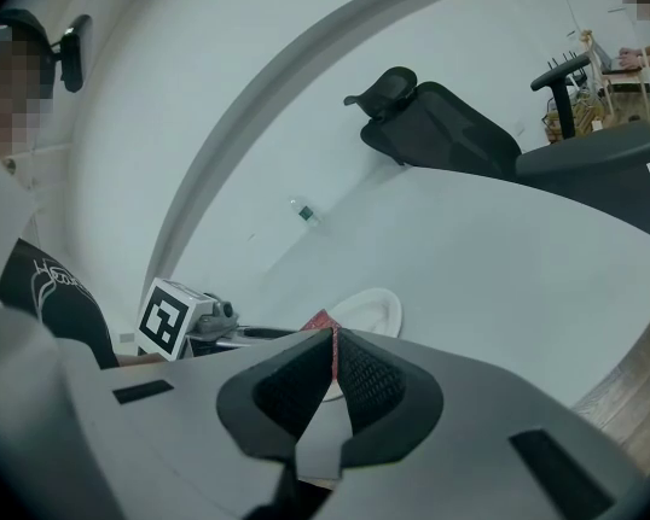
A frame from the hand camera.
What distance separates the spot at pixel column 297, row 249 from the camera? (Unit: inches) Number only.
35.4
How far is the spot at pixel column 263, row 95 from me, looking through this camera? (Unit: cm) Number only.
68.4
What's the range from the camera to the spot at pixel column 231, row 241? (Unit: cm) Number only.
111.1
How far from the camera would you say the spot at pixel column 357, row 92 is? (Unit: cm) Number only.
66.1
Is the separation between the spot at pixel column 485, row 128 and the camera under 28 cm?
No
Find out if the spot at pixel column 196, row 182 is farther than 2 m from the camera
No
